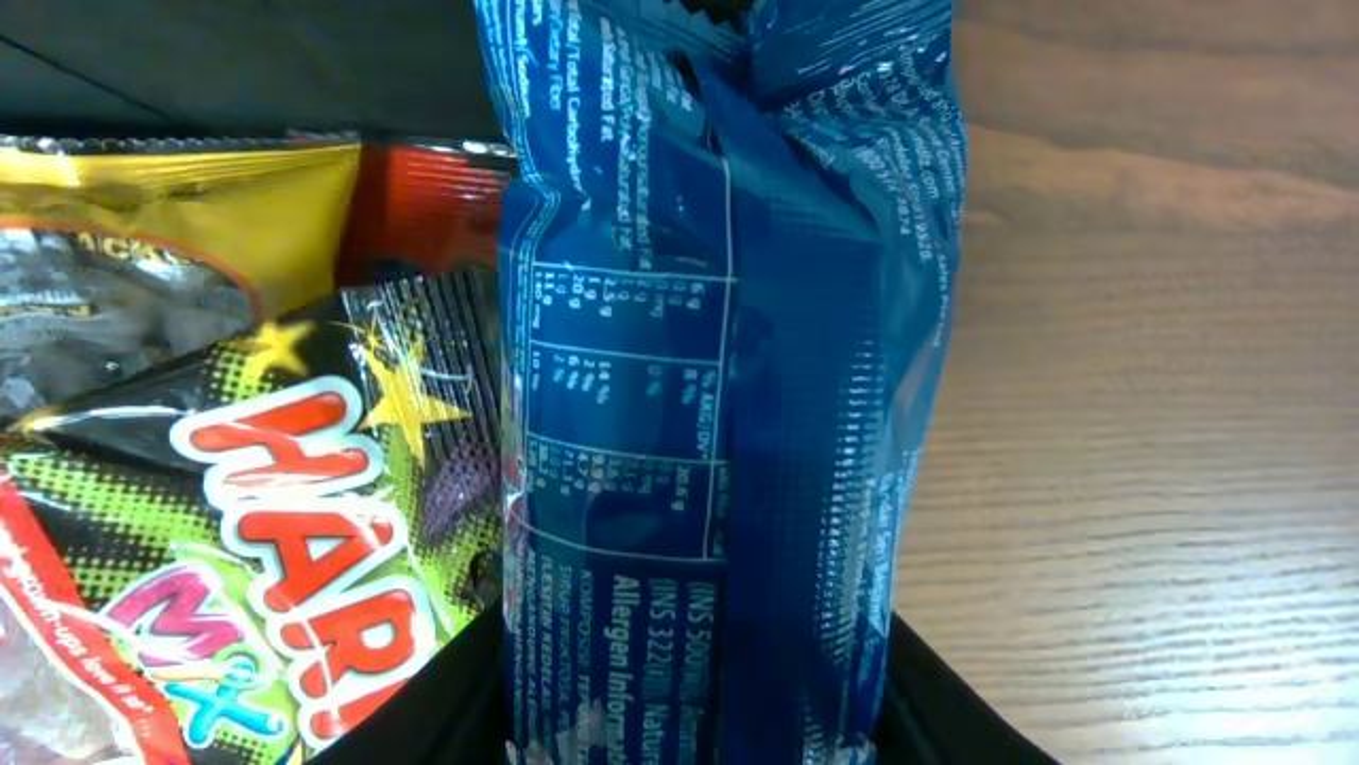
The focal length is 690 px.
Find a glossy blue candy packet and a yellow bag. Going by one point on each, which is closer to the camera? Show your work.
Glossy blue candy packet: pixel (733, 205), depth ~ 5.9 cm
Yellow bag: pixel (166, 243), depth ~ 11.9 cm
Compare the depths: 5.9 < 11.9
Answer: glossy blue candy packet
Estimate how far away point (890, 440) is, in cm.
6.4
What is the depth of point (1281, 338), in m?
0.200
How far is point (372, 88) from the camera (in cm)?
14.5
